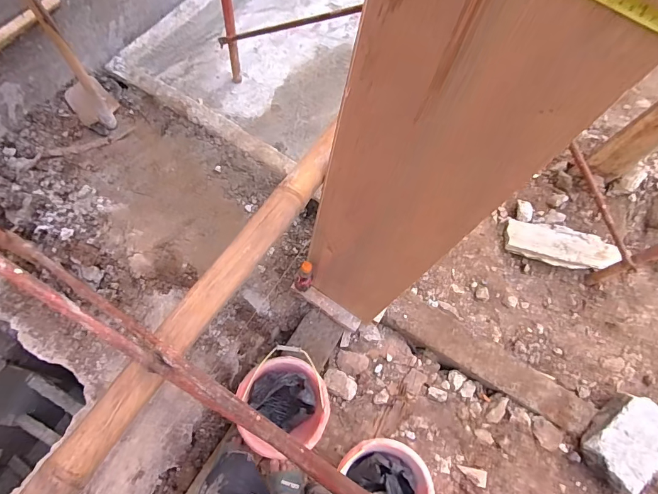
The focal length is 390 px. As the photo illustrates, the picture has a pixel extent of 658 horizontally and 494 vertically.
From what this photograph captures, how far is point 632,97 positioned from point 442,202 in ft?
6.19

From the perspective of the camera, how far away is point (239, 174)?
1.60 meters

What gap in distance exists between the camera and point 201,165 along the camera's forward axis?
5.245 ft

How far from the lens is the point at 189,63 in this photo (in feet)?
6.30

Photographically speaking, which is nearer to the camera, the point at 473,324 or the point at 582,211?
the point at 473,324

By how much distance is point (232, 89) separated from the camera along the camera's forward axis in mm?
1949

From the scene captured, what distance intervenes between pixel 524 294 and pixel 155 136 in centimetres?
169.8

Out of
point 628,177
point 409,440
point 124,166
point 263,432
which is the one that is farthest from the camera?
point 628,177

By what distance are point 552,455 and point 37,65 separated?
2.39 metres

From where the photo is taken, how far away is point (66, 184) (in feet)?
4.83

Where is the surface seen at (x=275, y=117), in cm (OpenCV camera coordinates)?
(-26.9, -61.6, 190.1)

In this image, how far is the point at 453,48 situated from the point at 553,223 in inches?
60.74

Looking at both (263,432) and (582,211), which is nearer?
(263,432)

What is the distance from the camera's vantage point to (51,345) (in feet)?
4.53

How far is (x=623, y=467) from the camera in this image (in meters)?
1.30

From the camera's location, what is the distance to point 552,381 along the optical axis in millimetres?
1516

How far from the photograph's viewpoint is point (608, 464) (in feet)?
4.26

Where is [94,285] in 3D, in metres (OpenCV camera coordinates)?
(-0.887, 0.147, 1.388)

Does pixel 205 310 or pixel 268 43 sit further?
pixel 268 43

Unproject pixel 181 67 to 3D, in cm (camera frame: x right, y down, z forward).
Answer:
(-72.0, -85.9, 189.1)

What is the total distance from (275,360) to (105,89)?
4.394 feet

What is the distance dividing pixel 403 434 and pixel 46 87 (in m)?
1.92

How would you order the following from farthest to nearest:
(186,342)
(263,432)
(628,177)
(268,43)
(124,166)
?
1. (268,43)
2. (628,177)
3. (124,166)
4. (186,342)
5. (263,432)
